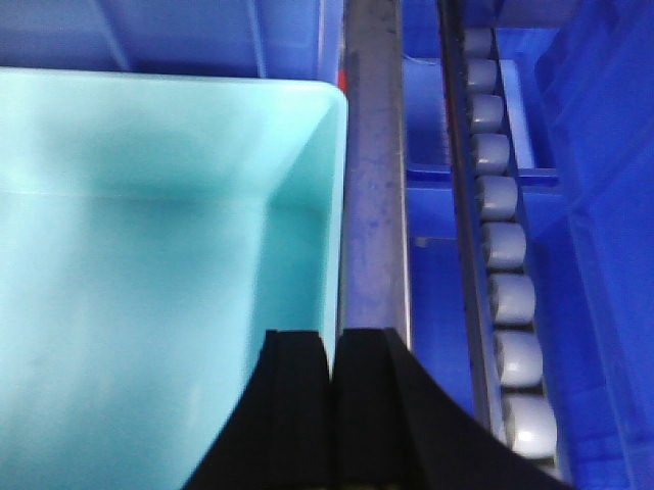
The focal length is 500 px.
The blue bin at (134, 256) is at a depth of 0.292m.
Pixel (311, 470) and the steel rail at (373, 204) differ in depth, and the closer of them is pixel (311, 470).
The scene depth at pixel (172, 135) is 0.258m.
The distance separating the blue bin at (134, 256) and pixel (618, 15) is roughly 0.300m.
The distance between the lens and pixel (552, 140) is 0.355m.
From where the picture was taken, pixel (179, 31) is about 0.252m away.
Looking at pixel (159, 60) and pixel (81, 272), the one further back is pixel (81, 272).
The distance from the camera to pixel (618, 15) is 0.279m.
